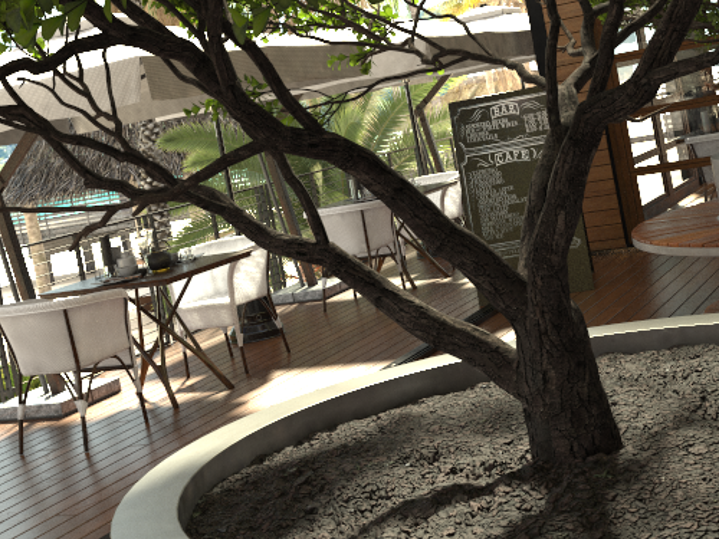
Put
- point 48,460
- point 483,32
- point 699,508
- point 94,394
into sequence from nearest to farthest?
point 699,508
point 48,460
point 94,394
point 483,32

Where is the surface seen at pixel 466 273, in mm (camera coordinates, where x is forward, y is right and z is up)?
(1975, 163, -5)

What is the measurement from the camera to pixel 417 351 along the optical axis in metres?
7.39

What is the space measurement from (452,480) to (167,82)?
13.8 ft

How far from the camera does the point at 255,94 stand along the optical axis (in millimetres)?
2863

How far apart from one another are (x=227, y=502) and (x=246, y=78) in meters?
1.05

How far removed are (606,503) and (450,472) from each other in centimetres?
32

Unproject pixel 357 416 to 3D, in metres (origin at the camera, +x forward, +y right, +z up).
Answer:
(2.70, -0.01, -0.30)

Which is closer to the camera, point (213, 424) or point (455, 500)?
point (455, 500)

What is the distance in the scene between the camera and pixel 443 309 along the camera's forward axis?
8.88m

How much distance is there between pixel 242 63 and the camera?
6.50 m

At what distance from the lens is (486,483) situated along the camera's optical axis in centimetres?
194

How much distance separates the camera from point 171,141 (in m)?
16.7

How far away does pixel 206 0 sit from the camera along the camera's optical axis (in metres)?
1.71

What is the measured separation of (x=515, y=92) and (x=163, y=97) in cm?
363

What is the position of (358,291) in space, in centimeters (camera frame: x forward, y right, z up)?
(214, 0, -4)

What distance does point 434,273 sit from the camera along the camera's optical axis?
10818 millimetres

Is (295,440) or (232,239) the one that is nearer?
(295,440)

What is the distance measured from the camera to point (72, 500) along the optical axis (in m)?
5.57

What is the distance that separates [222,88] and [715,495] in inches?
32.9

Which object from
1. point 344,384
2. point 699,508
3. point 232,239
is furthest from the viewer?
point 232,239

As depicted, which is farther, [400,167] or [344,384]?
[400,167]

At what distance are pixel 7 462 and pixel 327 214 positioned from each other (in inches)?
143
